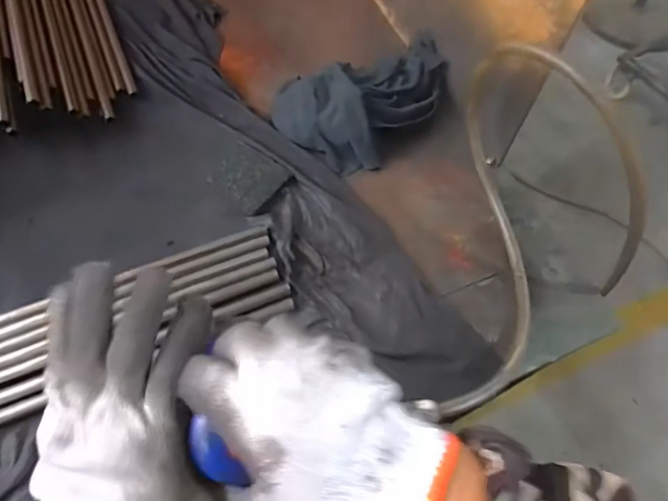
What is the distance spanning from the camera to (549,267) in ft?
1.662

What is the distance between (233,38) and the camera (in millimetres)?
674

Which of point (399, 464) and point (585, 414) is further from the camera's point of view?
point (585, 414)

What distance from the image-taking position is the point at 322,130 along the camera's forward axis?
21.65 inches

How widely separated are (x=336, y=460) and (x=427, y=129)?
0.442 metres

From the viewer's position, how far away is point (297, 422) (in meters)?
0.238

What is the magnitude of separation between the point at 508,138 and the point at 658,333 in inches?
36.40

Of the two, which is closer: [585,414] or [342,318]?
[342,318]

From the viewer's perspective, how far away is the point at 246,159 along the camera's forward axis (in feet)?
1.796

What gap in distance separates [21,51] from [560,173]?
140.5cm

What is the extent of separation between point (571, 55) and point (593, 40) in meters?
0.088

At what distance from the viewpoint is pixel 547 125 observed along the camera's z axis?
4.786 ft

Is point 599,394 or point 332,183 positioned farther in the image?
point 599,394

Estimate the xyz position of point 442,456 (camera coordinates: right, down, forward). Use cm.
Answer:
(5.9, 11.2, 25.3)

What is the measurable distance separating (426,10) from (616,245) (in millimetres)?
1073

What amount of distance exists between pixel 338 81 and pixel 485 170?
0.678ft

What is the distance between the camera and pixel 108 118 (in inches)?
22.35

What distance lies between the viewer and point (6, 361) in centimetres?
43.5

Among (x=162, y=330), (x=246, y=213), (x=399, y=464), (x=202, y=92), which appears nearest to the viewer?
(x=399, y=464)

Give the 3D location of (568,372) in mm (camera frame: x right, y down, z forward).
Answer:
(534, 276, 1048)

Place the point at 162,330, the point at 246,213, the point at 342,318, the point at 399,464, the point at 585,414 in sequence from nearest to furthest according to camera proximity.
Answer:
1. the point at 399,464
2. the point at 162,330
3. the point at 342,318
4. the point at 246,213
5. the point at 585,414

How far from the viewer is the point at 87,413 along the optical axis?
272mm

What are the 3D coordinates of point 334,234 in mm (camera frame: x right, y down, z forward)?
(1, -18, 520)
